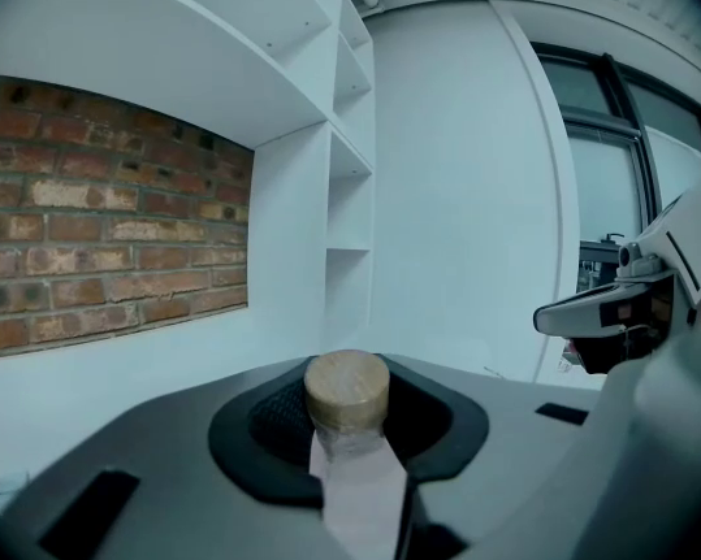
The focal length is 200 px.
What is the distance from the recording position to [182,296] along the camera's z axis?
36.9cm

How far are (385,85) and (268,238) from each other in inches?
27.62

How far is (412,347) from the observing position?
1.708ft

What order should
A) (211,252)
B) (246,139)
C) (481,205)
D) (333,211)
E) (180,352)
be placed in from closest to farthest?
(180,352), (246,139), (211,252), (481,205), (333,211)

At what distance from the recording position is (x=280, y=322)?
0.42 meters

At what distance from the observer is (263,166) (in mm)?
396

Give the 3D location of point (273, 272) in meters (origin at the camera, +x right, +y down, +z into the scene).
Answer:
(-0.169, -0.016, 0.412)

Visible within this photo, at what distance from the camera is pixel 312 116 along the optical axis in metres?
0.30

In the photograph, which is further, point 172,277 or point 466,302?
point 466,302

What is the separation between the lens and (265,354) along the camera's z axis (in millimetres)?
398

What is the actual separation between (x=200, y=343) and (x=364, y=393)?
42.9cm

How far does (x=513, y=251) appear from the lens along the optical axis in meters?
0.48

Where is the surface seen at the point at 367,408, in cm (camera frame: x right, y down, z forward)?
(0.7, 5.3, 7.4)

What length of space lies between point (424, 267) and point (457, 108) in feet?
1.77

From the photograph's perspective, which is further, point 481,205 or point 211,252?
point 481,205

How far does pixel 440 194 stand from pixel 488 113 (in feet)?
1.12

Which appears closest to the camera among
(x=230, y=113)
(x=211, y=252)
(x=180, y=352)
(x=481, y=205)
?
(x=230, y=113)

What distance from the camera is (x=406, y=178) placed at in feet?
1.81

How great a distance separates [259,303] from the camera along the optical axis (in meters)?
0.44

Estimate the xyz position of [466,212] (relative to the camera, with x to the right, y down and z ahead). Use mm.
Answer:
(341, -193, 512)

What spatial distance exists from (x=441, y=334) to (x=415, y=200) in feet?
1.36

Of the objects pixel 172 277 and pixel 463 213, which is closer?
pixel 172 277

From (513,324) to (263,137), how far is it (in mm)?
845
